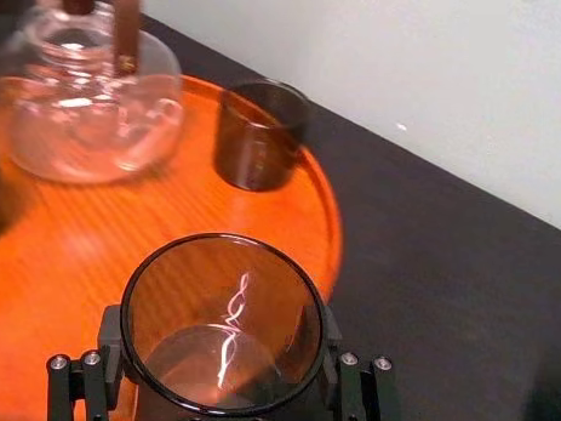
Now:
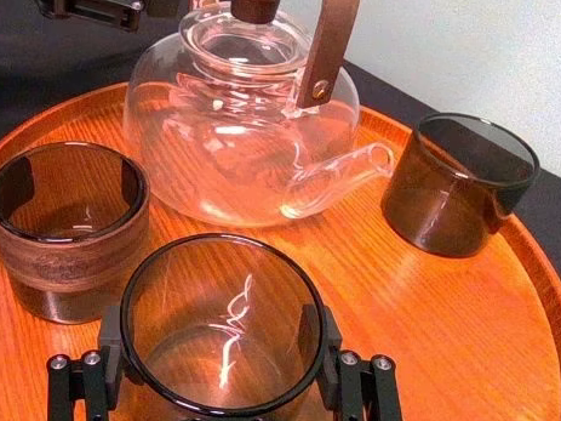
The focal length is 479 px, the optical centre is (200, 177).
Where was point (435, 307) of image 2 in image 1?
[245, 229]
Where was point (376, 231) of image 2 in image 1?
[205, 178]
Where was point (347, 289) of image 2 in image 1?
[176, 222]
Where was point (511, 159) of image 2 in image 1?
[301, 110]
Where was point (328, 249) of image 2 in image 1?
[166, 194]
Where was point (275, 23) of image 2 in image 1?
[102, 14]
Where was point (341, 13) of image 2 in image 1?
[128, 4]
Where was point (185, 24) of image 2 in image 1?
[27, 19]
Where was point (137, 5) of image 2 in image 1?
out of view
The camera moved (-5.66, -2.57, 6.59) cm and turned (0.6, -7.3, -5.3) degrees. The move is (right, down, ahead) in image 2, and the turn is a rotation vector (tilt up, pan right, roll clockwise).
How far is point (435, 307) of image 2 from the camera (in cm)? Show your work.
Match in image 1: (245, 229)
Lens distortion: small
With the camera's turn undone = (245, 229) rotated by (-0.6, 7.3, 5.3) degrees = (302, 242)
Disparity in x = 302 − 435 = -133 px
Pixels from centre = 302 − 200 = 102 px
Depth = (focal length × move right − pixels from centre × move ahead) ÷ disparity = (479 × (-5.66) − 102 × 6.59) ÷ (-133) = (-2711.14 − 672.18) ÷ (-133) = -3383.32 ÷ (-133) = 25.4 cm
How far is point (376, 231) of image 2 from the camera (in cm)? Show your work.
Match in image 1: (205, 178)
Lens distortion: small
With the camera's turn undone = (205, 178) rotated by (-0.6, 7.3, 5.3) degrees = (266, 186)
Disparity in x = 266 − 376 = -110 px
Pixels from centre = 266 − 200 = 66 px
Depth = (focal length × move right − pixels from centre × move ahead) ÷ disparity = (479 × (-5.66) − 66 × 6.59) ÷ (-110) = (-2711.14 − 434.94) ÷ (-110) = -3146.08 ÷ (-110) = 28.6 cm
